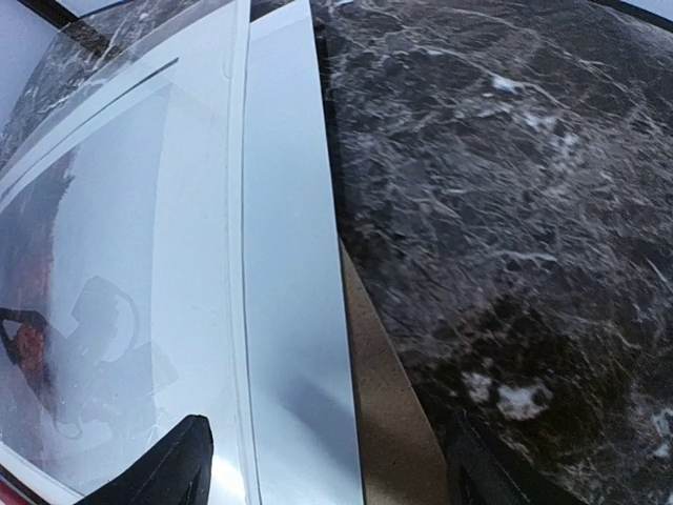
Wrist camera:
Operator: Determine whether point [525, 157] is positioned at a distance of less than 7cm from the camera.
Robot: no
Operator: Determine whether point [115, 148] is positioned at a distance of less than 40cm from the camera.
Robot: yes
Operator: Determine whether point [596, 397] is positioned at a distance of less than 5cm from the camera.
Robot: no
Operator: Determine whether point [70, 398] is positioned at a distance of less than 40cm from the camera.
Robot: yes
Operator: Determine whether point [524, 418] is positioned at a distance of less than 13cm from the camera.
Robot: yes
Operator: Determine whether point [534, 267] is positioned at a distance of less than 5cm from the camera.
Robot: no
